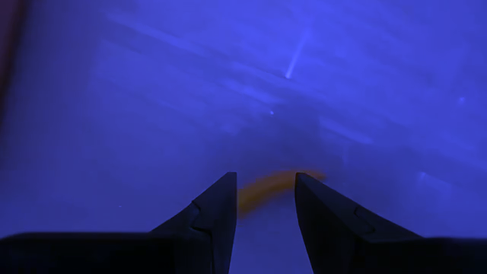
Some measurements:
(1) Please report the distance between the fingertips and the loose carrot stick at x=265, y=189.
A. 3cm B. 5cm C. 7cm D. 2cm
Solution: A
